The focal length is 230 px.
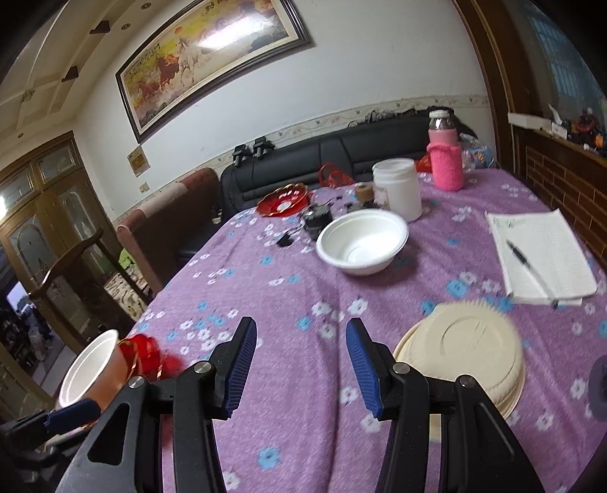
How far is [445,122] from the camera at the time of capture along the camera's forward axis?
1.171 feet

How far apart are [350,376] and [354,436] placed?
0.065 metres

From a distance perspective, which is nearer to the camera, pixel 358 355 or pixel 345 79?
pixel 358 355

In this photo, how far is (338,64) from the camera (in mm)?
1136

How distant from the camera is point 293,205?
61.0cm

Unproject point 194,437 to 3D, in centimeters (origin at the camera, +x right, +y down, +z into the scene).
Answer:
(-2.8, 4.7, 4.4)

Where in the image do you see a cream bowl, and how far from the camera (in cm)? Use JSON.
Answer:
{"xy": [467, 357], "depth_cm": 13.6}

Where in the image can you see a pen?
(521, 255)

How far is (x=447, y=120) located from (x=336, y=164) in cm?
102.3

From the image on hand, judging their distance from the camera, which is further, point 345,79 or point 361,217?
point 345,79

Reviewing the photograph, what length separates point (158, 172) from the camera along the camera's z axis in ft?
6.404

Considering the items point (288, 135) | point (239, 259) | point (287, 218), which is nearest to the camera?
point (239, 259)

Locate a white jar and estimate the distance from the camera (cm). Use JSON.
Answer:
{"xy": [398, 188], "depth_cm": 36.2}

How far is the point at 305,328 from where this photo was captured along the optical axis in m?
0.282

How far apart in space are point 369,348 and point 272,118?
1785 millimetres

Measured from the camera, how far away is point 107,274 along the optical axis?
7.784 ft

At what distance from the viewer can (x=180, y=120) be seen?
5.195ft

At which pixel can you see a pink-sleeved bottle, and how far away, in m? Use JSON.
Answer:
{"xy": [446, 159], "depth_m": 0.395}

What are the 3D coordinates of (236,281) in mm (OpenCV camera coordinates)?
(-119, 37, 425)

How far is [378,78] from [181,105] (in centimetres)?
159.9

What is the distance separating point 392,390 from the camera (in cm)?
6.8
